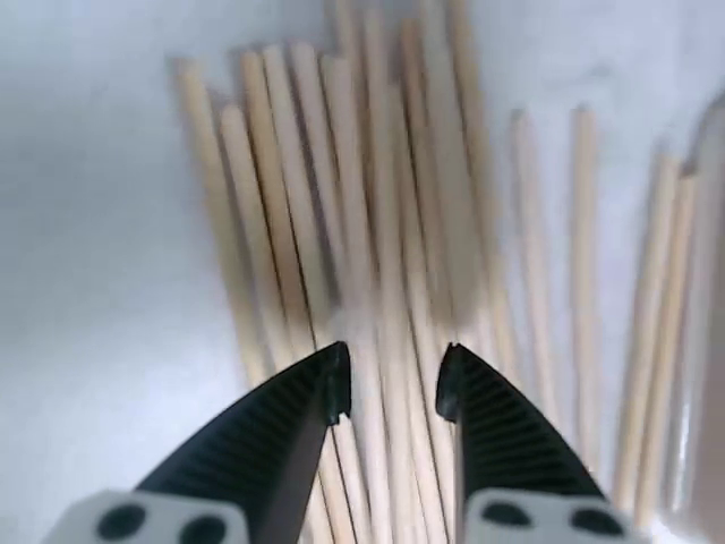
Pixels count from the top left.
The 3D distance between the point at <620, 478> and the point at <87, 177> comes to 0.177 m.
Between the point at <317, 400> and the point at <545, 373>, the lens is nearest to the point at <317, 400>.
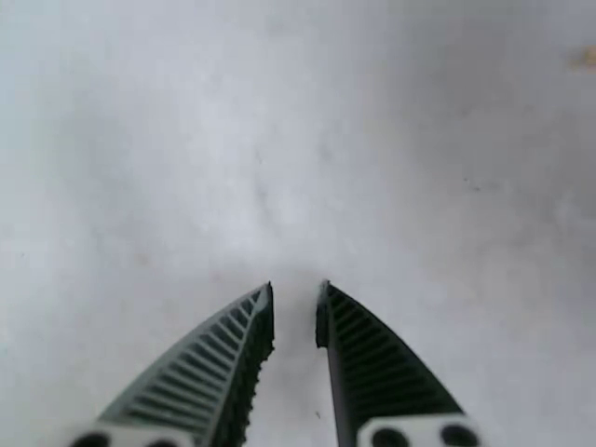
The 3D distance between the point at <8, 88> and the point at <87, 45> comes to 0.045 m.
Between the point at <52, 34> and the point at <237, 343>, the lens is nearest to the point at <237, 343>.
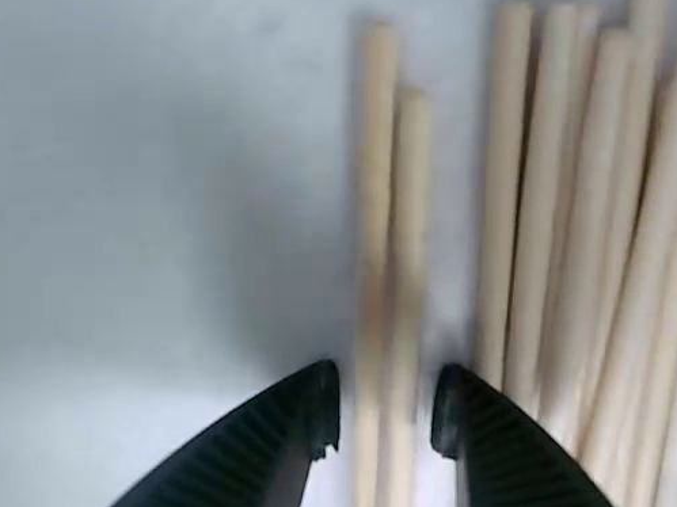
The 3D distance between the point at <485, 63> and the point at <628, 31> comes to 0.028 m.
